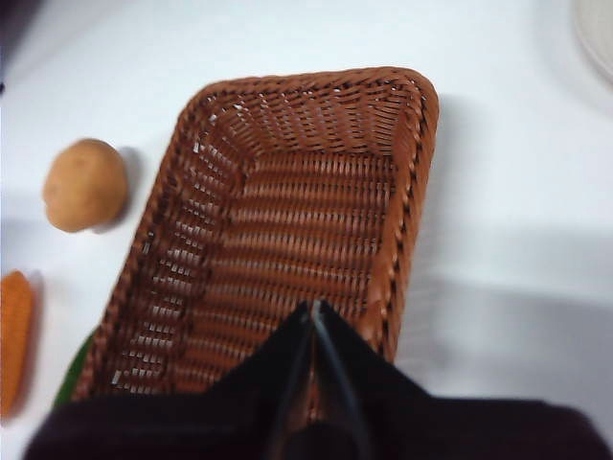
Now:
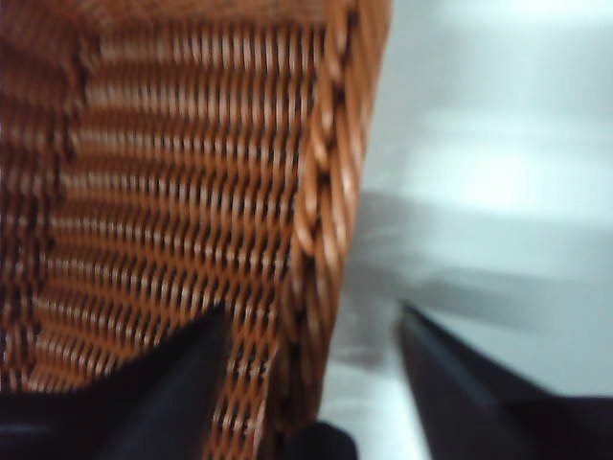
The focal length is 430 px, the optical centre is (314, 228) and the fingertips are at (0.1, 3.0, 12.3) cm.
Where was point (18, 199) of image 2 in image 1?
[197, 244]
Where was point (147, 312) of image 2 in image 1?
[275, 312]
